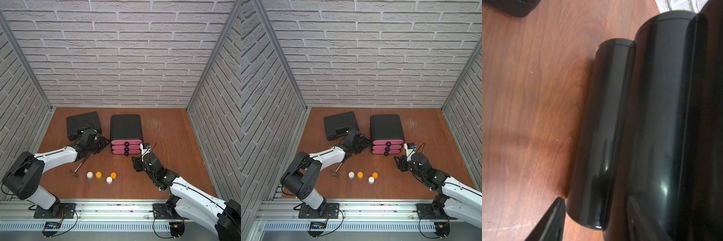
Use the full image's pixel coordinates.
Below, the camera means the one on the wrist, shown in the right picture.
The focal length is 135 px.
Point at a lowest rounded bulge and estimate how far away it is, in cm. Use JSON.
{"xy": [595, 125], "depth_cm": 13.4}
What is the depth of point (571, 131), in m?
0.17
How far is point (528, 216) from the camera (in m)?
0.14
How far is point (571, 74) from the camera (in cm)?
17.0
